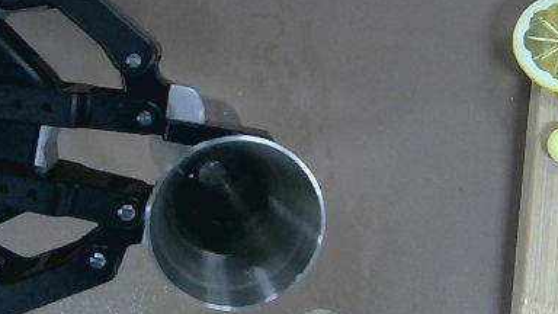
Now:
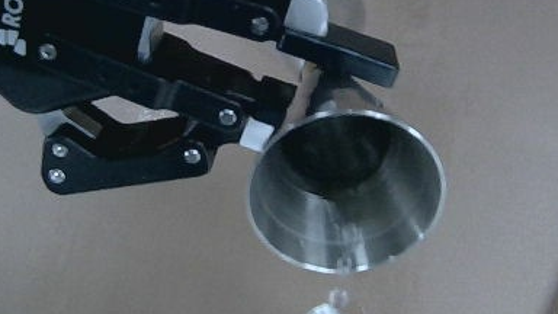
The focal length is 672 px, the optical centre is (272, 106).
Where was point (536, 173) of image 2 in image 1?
[442, 269]
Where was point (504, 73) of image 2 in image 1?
[390, 180]
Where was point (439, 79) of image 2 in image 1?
[334, 197]
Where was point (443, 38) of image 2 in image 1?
[330, 159]
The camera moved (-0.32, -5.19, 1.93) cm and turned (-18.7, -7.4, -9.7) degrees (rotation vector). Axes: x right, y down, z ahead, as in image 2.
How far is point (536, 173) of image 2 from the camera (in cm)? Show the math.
Same point in image 1: (442, 269)
Lens distortion: small
Corrected for the turn = (442, 269) rotated by (18.7, 7.4, 9.7) degrees = (519, 83)
Shift in y = 83 - 173 = -90 px
Pixels from centre = 83 - 106 = -23 px
Depth = (focal length × move down - pixels from centre × move ahead) / shift = (672 × (-5.19) - (-23) × 1.93) / (-90) = (-3487.68 - (-44.39)) / (-90) = -3443.29 / (-90) = 38.3 cm
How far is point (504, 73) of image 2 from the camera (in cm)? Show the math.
Same point in image 1: (390, 180)
Lens distortion: small
Corrected for the turn = (390, 180) rotated by (18.7, 7.4, 9.7) degrees = (489, -15)
Shift in y = -15 - 73 = -88 px
Pixels from centre = -15 - 106 = -121 px
Depth = (focal length × move down - pixels from centre × move ahead) / shift = (672 × (-5.19) - (-121) × 1.93) / (-88) = (-3487.68 - (-233.53)) / (-88) = -3254.15 / (-88) = 37.0 cm
